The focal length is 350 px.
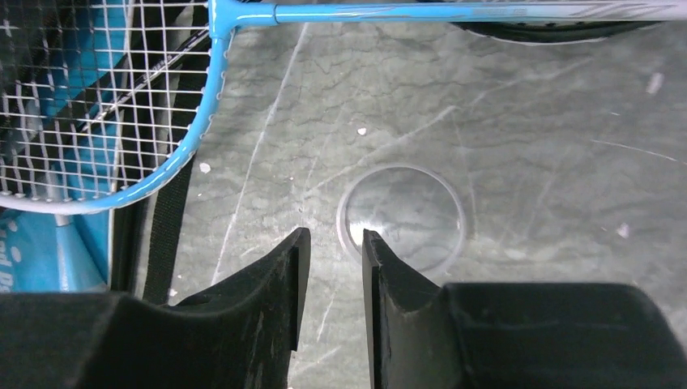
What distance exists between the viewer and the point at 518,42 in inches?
6.15

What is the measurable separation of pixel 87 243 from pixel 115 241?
2.1 centimetres

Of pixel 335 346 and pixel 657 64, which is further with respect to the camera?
pixel 335 346

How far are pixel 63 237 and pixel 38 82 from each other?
0.095m

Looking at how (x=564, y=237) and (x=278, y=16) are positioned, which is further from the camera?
(x=564, y=237)

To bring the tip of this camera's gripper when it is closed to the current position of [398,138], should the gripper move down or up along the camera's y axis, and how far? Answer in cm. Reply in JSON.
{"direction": "up", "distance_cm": 4.6}

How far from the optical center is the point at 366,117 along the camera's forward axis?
0.593ft

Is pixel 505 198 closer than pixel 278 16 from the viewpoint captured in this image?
No

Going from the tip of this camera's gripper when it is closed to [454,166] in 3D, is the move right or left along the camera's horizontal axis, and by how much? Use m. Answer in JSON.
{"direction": "right", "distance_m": 0.058}

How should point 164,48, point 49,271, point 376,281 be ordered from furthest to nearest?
point 49,271
point 164,48
point 376,281

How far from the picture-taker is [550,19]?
133mm

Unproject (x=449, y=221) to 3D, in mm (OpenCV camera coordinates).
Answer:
(52, 15, 184)

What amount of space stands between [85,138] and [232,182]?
9.2 centimetres

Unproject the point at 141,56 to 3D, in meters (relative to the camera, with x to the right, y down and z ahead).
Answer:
(-0.112, -0.073, 0.187)

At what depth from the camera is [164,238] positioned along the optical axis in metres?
0.228

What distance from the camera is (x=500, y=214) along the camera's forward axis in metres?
0.177

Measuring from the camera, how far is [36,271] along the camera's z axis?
9.65 inches

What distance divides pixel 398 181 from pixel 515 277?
0.259 ft

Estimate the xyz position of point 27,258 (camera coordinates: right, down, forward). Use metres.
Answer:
(-0.226, 0.046, 0.244)

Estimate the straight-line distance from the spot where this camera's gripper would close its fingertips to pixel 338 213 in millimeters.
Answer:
48

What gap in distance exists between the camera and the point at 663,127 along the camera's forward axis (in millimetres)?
152

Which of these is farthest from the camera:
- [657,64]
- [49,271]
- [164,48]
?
[49,271]

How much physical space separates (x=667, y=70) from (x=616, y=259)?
0.087 meters

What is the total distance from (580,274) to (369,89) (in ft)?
0.462

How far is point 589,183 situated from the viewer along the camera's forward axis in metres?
0.164

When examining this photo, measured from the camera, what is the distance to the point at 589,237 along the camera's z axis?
0.557 ft

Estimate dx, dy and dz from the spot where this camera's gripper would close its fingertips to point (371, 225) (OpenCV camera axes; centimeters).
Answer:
(1.8, -0.1, 4.5)
